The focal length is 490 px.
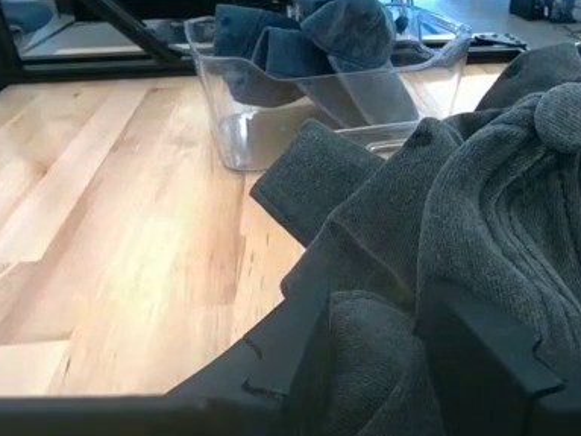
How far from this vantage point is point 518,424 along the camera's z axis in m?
0.062

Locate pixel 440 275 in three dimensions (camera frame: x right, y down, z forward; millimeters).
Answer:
(32, 12, 100)

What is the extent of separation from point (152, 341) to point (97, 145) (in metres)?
0.299

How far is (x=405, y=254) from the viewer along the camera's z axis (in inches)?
4.83

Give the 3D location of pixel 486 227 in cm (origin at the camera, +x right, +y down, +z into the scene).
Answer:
(4.5, 0.2, 10.8)

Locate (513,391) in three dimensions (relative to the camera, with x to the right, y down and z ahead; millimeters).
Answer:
(30, 23, 63)

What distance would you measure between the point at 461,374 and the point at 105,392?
230 mm

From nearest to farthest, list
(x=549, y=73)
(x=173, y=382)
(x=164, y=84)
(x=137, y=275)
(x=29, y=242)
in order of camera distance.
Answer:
(x=549, y=73) → (x=173, y=382) → (x=137, y=275) → (x=29, y=242) → (x=164, y=84)

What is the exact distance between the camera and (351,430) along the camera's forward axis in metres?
0.101

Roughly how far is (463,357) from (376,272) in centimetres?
4.9

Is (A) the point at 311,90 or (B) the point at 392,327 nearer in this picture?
(B) the point at 392,327

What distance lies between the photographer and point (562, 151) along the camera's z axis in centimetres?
11.5

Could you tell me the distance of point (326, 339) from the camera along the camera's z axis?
0.303 feet

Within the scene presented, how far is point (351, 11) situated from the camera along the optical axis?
0.376 meters

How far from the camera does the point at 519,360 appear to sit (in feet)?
0.215

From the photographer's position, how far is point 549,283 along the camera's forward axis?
102mm

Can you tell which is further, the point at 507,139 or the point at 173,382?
the point at 173,382

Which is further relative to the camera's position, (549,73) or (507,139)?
(549,73)

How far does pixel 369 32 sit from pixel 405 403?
1.211ft

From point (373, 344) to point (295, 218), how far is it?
0.070 m

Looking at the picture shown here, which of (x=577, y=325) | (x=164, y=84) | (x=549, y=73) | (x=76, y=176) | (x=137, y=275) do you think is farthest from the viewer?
(x=164, y=84)

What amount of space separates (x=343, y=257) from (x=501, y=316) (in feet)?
0.186

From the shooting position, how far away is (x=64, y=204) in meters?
0.427
